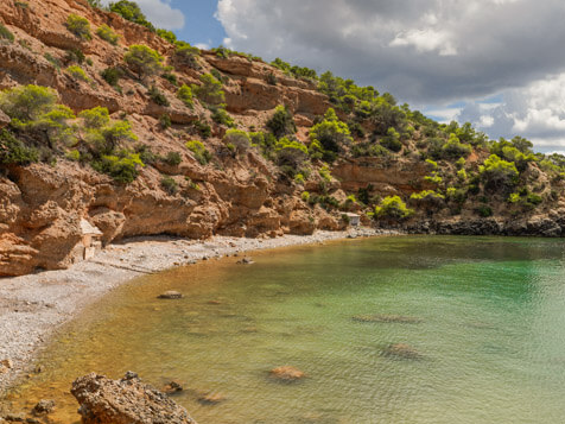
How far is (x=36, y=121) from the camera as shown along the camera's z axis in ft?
77.6

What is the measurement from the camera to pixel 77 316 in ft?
57.3

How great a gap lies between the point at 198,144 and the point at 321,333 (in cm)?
3095

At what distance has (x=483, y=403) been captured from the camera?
31.7ft

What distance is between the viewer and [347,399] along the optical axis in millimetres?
10275

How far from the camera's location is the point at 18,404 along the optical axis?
1042cm

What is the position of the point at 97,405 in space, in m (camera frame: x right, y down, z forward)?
(-3.15, 3.47, 8.62)

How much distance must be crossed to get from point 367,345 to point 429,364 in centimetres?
242

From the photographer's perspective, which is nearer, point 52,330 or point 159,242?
point 52,330

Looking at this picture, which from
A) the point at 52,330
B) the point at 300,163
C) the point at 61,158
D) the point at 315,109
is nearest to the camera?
the point at 52,330

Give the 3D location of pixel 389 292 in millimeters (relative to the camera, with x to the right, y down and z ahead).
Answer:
(6188, 4471, 21837)

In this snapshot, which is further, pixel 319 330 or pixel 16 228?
pixel 16 228

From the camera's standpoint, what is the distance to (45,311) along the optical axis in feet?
57.2

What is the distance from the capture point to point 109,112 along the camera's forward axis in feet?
125

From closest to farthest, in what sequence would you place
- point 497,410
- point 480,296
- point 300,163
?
1. point 497,410
2. point 480,296
3. point 300,163

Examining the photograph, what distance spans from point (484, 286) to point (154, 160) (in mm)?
28282

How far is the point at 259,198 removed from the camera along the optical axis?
1776 inches

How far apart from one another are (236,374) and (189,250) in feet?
78.9

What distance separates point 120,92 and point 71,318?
29.0m

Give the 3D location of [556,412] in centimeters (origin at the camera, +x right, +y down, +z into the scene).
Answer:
(678, 499, 900)

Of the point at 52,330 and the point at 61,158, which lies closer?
the point at 52,330

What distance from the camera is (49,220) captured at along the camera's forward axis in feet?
73.2

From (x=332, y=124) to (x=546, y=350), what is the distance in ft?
174
